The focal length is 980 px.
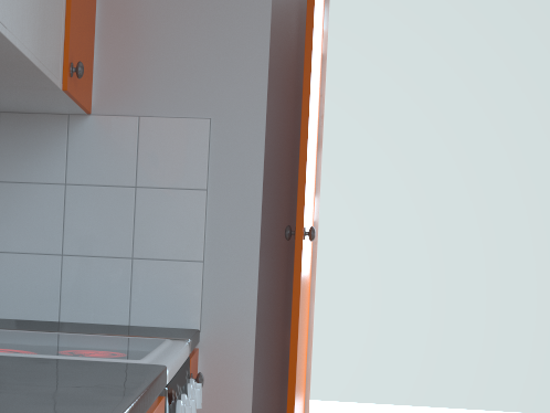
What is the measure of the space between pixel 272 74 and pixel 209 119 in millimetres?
986

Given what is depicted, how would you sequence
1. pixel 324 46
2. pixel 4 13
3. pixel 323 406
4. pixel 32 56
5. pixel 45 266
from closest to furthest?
pixel 4 13 < pixel 32 56 < pixel 45 266 < pixel 324 46 < pixel 323 406

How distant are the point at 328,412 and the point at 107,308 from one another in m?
13.0

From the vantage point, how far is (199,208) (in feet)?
8.36

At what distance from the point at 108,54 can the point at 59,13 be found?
1.38 feet

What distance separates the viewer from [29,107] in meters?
2.47

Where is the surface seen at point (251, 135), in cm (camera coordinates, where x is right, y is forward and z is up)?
(-6, 257, 18)

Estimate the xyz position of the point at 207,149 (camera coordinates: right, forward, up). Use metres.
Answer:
(-0.18, 2.56, 0.15)

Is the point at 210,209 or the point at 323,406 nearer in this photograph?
the point at 210,209

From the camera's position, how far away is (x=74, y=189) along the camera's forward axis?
2544 millimetres

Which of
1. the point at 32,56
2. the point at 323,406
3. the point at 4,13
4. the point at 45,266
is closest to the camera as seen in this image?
the point at 4,13

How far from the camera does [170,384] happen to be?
5.35 ft

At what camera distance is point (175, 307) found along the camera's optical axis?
2528 mm

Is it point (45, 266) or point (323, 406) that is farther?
point (323, 406)

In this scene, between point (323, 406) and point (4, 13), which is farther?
point (323, 406)

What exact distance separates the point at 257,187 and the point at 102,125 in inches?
17.3

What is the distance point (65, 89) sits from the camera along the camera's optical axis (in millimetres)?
2215

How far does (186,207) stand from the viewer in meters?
2.55

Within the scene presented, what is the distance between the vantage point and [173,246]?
2.54 m

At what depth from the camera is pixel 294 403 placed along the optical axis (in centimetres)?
251

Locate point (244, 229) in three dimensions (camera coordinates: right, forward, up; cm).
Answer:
(-8, 255, -6)

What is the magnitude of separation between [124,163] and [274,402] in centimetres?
125

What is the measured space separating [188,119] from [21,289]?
2.05ft
